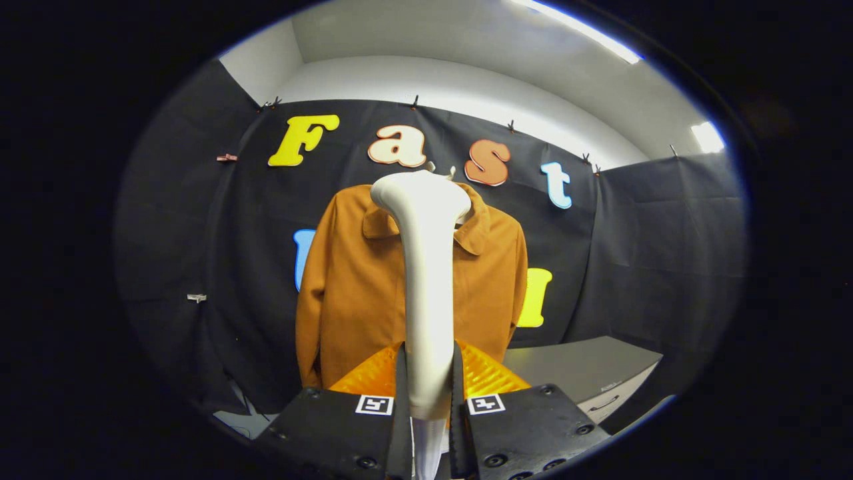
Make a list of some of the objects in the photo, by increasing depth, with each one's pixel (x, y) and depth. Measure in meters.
brown jacket: [351, 302]; 0.342 m
blue letter: [303, 238]; 0.655 m
yellow letter: [307, 131]; 0.699 m
yellow letter: [403, 145]; 0.787 m
yellow letter: [530, 316]; 0.870 m
blue letter: [556, 177]; 0.908 m

